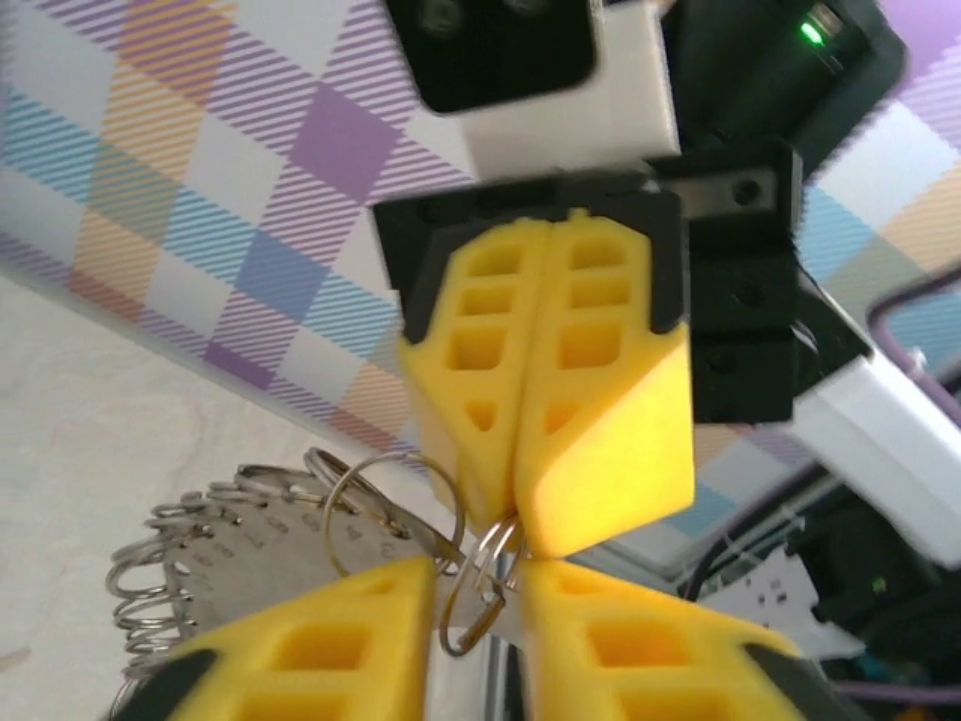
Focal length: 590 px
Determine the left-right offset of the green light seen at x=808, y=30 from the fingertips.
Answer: Right 3.8 inches
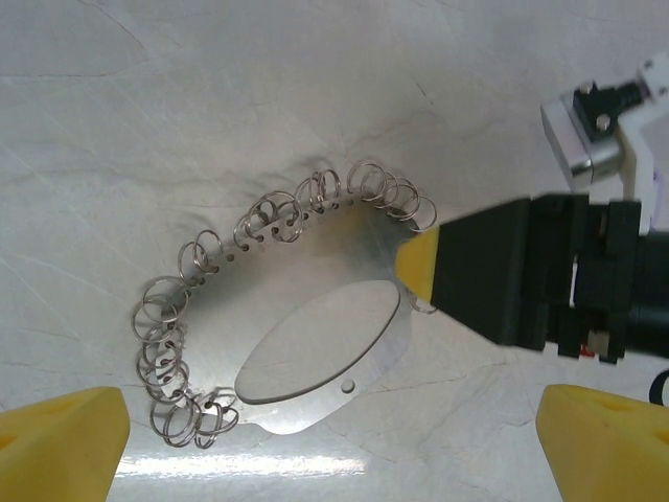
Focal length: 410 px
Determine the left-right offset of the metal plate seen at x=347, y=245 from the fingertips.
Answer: Right 0.4 inches
